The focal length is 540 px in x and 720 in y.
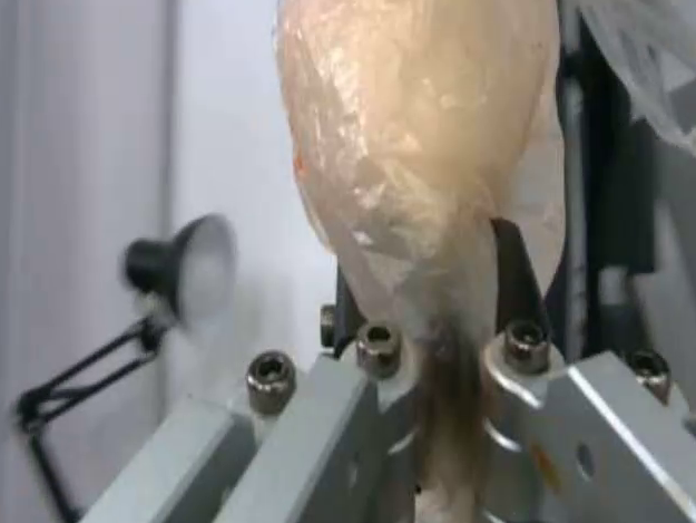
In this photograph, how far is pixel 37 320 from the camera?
1.04 metres

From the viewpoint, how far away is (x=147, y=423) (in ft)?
3.00

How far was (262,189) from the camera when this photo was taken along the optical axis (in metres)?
0.82

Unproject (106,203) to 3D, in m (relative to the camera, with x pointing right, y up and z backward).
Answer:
(-0.424, 0.077, -0.960)

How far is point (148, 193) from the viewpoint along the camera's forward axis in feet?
3.02

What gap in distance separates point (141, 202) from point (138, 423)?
0.897 ft

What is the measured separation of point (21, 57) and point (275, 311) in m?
0.70

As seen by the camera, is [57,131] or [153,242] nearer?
[153,242]

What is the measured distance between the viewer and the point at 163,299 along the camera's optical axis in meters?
0.67

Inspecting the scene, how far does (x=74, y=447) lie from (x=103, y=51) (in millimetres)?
531

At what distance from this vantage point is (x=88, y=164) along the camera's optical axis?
98.3 cm

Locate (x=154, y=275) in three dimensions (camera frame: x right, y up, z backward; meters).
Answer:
(-0.237, -0.013, -0.674)

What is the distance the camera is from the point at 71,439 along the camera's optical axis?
983 mm

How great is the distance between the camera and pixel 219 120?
86.4 cm

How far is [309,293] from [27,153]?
2.152ft

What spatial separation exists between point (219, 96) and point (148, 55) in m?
0.17

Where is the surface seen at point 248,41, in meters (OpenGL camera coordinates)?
(-0.155, 0.259, -0.838)

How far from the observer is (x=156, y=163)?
91.6 cm

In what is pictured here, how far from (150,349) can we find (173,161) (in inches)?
10.74
